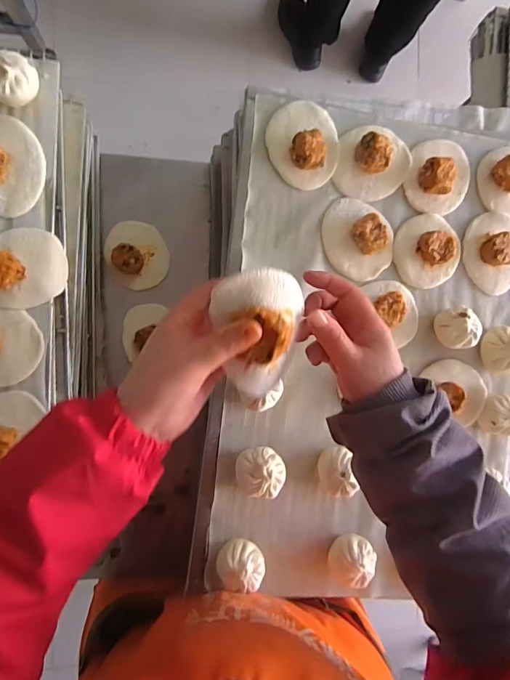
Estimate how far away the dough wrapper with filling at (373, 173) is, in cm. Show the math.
Opposite edges: (337, 164), (411, 163)
Real size ~ 8.9 cm
Size in the image = sqrt((411 - 337)**2 + (164 - 163)**2) = 74 px
Focal length ~ 420 px
Distance from the camera = focal length * real size / size in the image = 420 * 8.9 / 74 = 50.5 cm
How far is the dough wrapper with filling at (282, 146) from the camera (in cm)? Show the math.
Opposite edges: (301, 100), (301, 190)
Real size ~ 10.7 cm
Size in the image = 190 - 100 = 90 px
Distance from the camera = focal length * real size / size in the image = 420 * 10.7 / 90 = 49.9 cm
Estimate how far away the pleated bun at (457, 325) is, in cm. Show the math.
Opposite edges: (432, 327), (482, 327)
Real size ~ 6.1 cm
Size in the image = 482 - 432 = 50 px
Distance from the camera = focal length * real size / size in the image = 420 * 6.1 / 50 = 51.2 cm
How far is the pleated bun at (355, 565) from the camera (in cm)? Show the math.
Opposite edges: (353, 533), (353, 589)
Real size ~ 6.6 cm
Size in the image = 589 - 533 = 56 px
Distance from the camera = focal length * real size / size in the image = 420 * 6.6 / 56 = 49.5 cm
